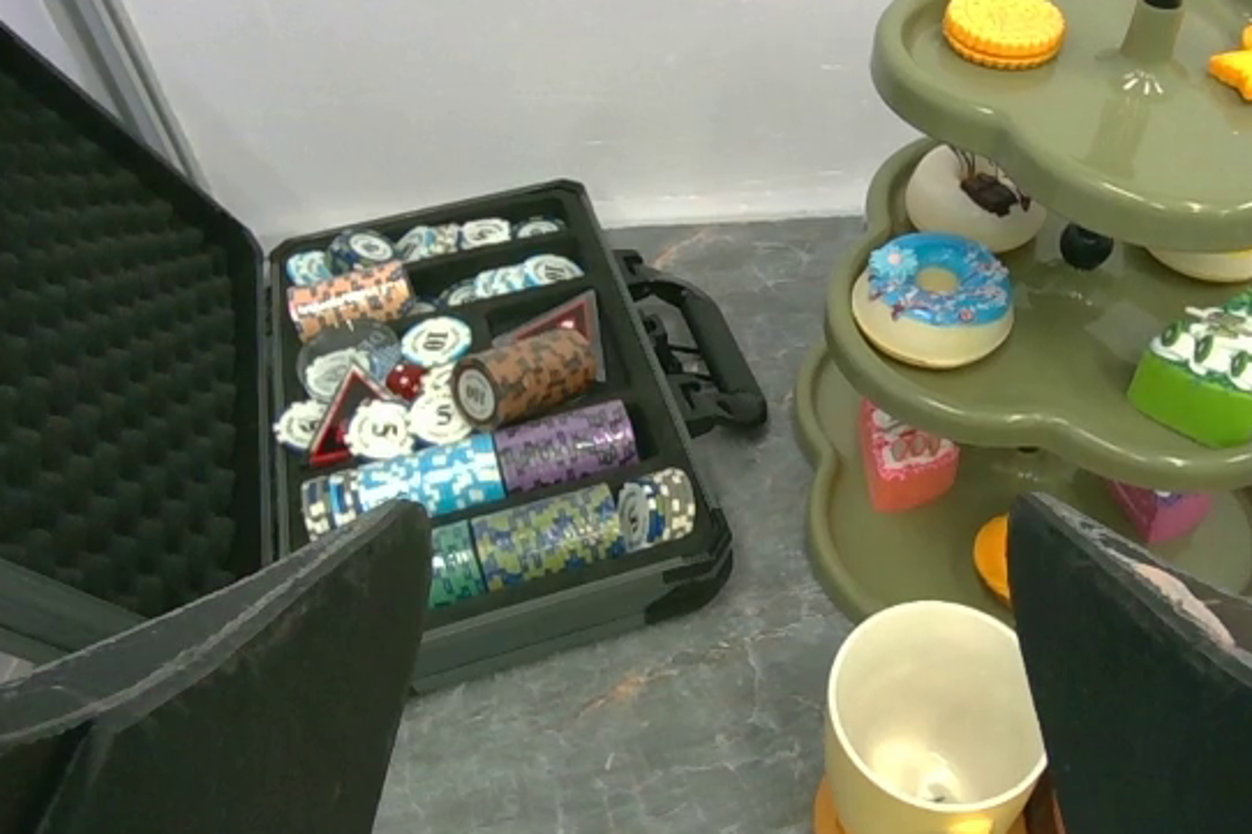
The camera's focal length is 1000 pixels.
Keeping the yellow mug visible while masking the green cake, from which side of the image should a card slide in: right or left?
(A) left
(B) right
(B) right

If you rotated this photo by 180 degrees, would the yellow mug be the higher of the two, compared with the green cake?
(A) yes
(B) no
(A) yes

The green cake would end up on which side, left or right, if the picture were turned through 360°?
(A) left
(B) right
(B) right

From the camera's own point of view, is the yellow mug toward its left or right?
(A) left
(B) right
(B) right

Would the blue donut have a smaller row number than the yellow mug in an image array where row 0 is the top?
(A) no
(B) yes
(B) yes

